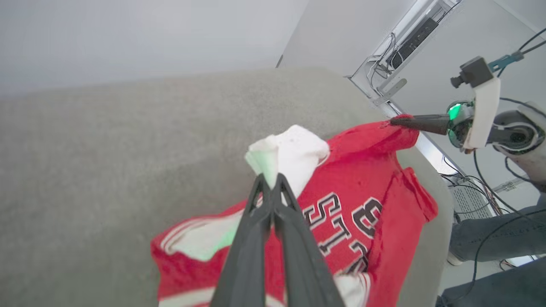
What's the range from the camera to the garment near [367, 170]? About 35.4 cm
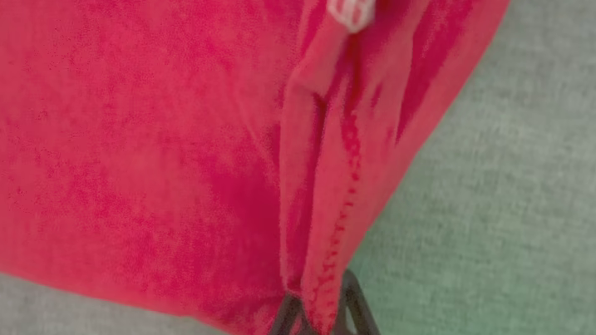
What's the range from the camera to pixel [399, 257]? About 9.6 cm
